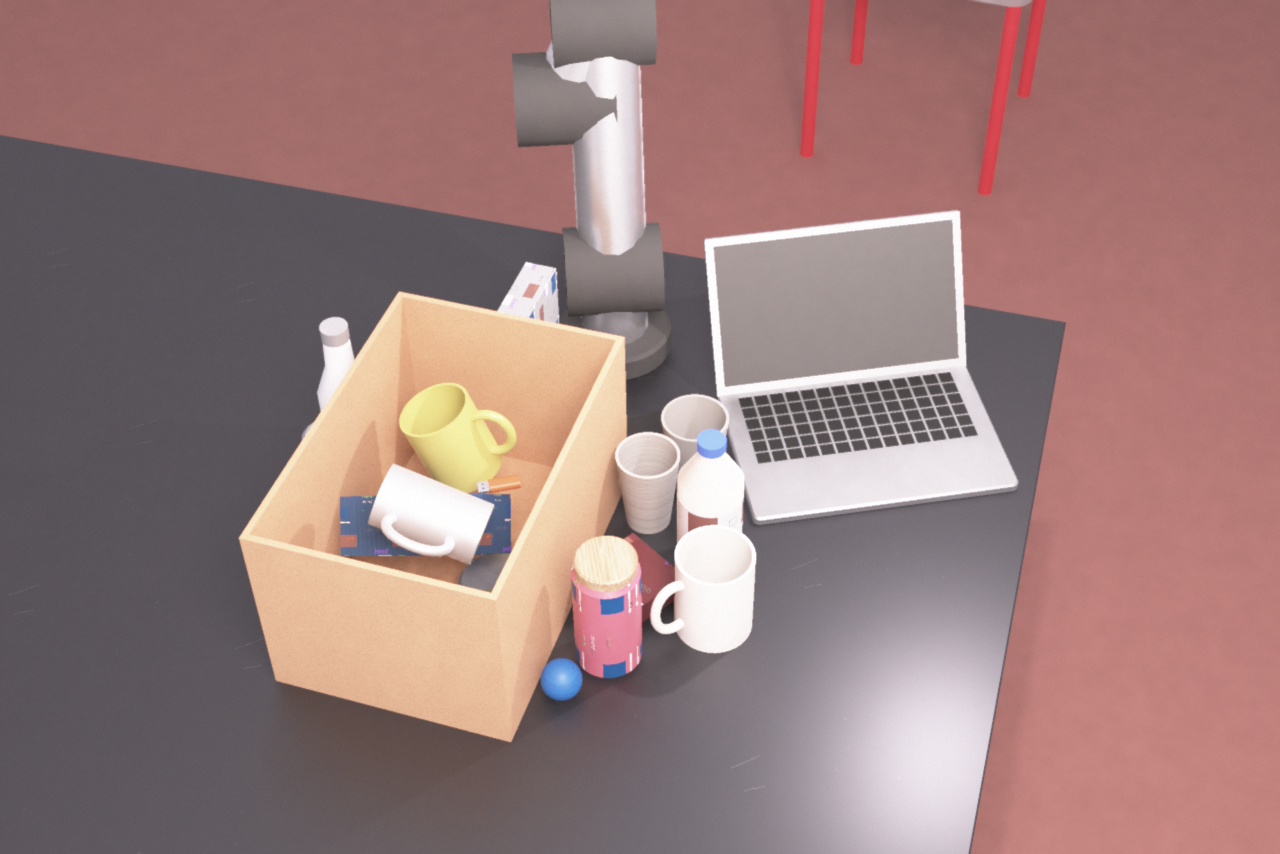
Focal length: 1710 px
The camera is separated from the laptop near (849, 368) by 2.07 m.
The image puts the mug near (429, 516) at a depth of 1.69 m.
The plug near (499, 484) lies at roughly 1.80 m from the camera.
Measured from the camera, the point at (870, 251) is 2.04 m away.
